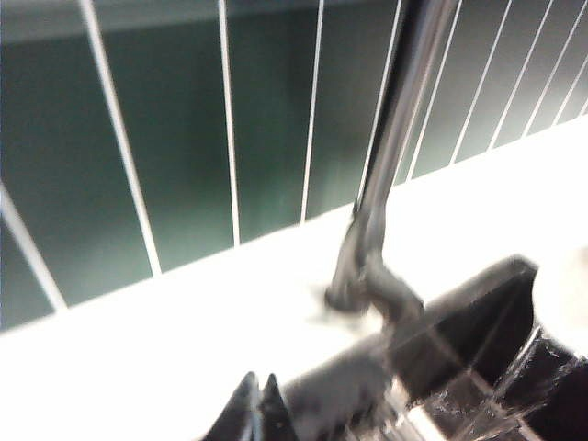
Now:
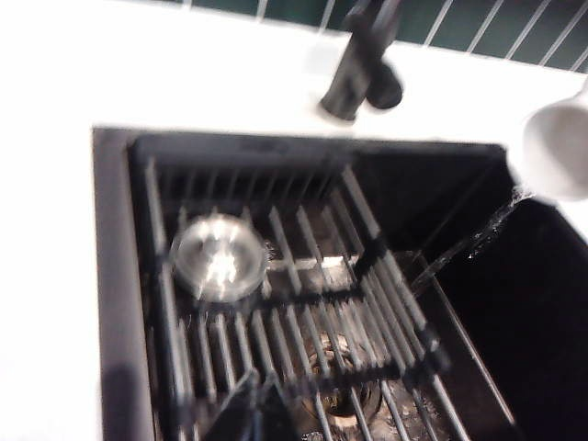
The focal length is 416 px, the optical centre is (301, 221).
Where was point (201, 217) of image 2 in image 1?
out of view
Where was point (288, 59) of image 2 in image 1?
[276, 263]
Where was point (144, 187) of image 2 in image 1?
out of view
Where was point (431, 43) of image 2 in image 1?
[413, 175]
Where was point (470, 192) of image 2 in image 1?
[507, 310]
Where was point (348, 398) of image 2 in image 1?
out of view
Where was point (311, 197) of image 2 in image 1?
[356, 419]
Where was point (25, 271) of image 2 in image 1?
out of view
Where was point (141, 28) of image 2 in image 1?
[116, 319]
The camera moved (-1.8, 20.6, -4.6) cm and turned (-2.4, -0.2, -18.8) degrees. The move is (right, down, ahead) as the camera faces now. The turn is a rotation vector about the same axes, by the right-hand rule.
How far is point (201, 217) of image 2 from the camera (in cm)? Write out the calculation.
In image 1: out of view, so can't triangulate
Estimated depth ≈ 41.3 cm
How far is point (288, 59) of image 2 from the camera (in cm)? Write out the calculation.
In image 1: (276, 263)
Lens distortion: small
Corrected for the turn = (276, 263) rotated by (2.4, 0.2, 18.8) degrees = (268, 236)
Parallax in y = 236 − 59 = 177 px
Pixels from centre = 236 − 221 = 15 px
Depth = (focal length × move down − pixels from centre × move ahead) ÷ parallax = (416 × 20.6 − 15 × (-4.6)) ÷ 177 = (8569.6 − (-69)) ÷ 177 = 8638.6 ÷ 177 = 48.8 cm
